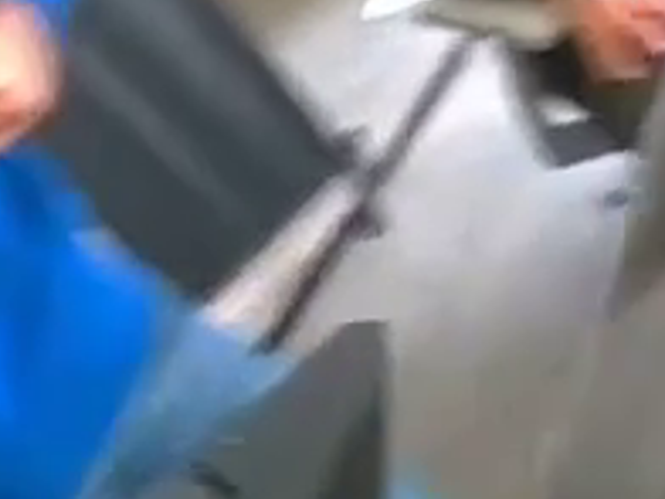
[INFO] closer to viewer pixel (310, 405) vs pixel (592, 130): Pixel (310, 405).
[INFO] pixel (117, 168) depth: 226 cm.
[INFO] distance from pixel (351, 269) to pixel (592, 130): 101 cm.
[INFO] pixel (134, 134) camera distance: 226 cm.
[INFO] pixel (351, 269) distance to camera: 239 cm.
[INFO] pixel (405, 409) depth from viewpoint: 197 cm.
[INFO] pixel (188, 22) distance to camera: 225 cm.
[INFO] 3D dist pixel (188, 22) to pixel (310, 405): 223 cm.
